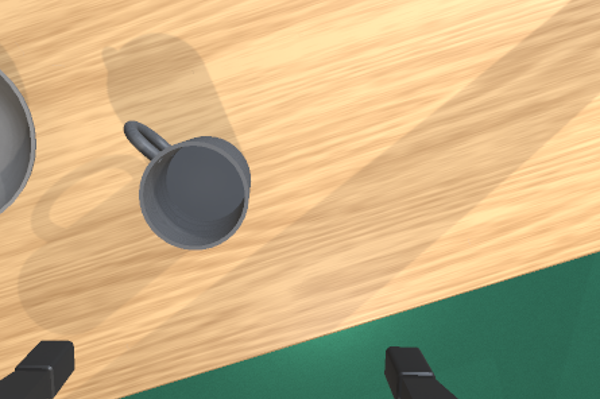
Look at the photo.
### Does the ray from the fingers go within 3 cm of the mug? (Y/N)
N

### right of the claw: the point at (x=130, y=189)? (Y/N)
N

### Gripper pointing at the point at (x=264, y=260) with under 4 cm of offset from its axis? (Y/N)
N

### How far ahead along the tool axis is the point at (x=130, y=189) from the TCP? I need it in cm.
38

